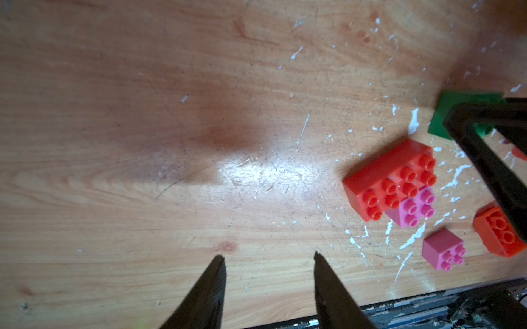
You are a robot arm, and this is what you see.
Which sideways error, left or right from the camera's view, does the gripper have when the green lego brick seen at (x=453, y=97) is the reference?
left
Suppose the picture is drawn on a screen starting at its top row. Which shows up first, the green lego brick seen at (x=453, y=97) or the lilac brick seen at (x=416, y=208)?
the green lego brick
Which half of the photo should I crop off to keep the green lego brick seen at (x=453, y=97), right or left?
left
